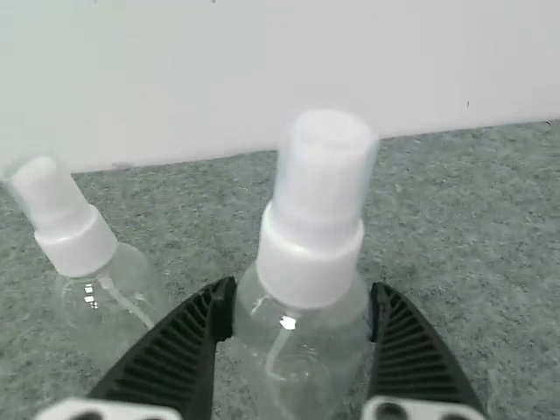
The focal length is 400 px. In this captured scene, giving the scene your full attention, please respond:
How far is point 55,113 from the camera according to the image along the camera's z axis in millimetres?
353

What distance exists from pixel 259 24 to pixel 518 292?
0.281m

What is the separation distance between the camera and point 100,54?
32.5cm

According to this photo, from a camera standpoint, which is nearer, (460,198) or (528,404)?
(528,404)

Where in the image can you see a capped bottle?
[317,210]

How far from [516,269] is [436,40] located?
0.196m

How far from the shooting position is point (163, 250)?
1.058 feet

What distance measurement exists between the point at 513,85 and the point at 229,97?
267mm

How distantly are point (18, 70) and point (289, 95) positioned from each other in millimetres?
227

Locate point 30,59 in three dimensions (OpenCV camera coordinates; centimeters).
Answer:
(-19.7, -12.1, 31.8)

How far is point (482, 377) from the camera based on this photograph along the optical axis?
24.2cm

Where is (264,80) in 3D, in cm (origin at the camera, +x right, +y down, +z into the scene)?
(-1.0, -11.6, 35.6)

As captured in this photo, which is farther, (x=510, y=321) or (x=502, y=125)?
(x=502, y=125)

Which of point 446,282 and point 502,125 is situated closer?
point 446,282

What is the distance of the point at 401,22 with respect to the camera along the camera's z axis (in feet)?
1.050

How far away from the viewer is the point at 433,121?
1.303 feet

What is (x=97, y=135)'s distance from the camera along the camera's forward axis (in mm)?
377

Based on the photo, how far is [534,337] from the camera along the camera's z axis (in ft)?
0.849
